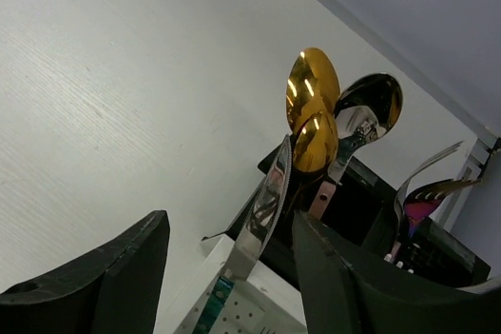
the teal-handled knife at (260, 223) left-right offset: right 1.9 cm
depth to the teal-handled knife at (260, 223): 22.4 cm
